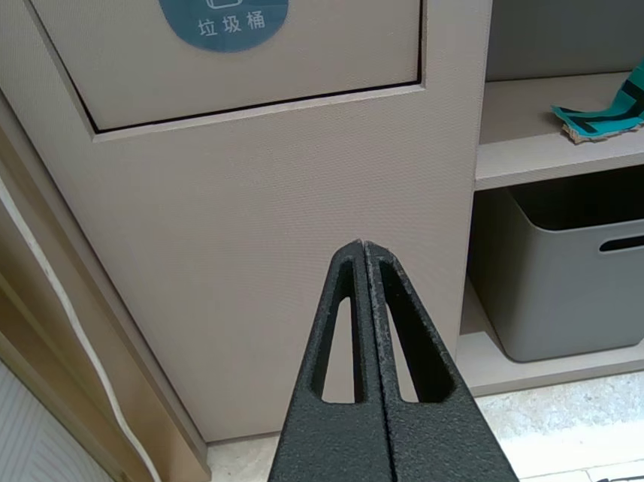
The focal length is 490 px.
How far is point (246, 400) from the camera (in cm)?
73.6
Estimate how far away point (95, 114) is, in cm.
43.1
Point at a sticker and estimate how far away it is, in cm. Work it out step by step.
Pixel: (222, 25)
Edges: (170, 26), (281, 26)
Size in the image = 281 - 170 = 111 px
Physical size ≈ 8.8 cm
Distance from the camera = focal length * physical size / size in the image = 490 * 8.8 / 111 = 38.8 cm
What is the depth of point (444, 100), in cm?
44.4
